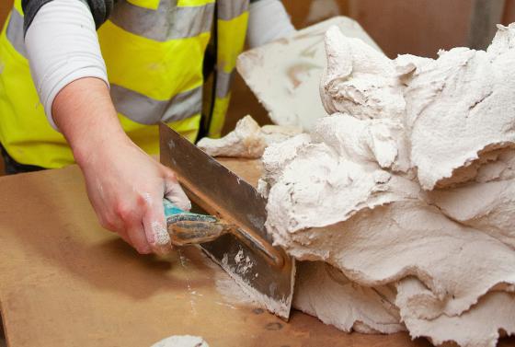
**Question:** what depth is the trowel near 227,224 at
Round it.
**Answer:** 1.19 metres

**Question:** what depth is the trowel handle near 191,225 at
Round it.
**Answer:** 1.16 metres

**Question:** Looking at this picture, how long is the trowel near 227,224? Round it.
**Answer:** 0.26 metres

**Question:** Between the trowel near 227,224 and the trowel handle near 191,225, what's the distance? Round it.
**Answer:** 0.05 metres

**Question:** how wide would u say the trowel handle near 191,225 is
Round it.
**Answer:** 0.04 metres

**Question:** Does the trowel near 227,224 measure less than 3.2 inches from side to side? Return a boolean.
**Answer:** False

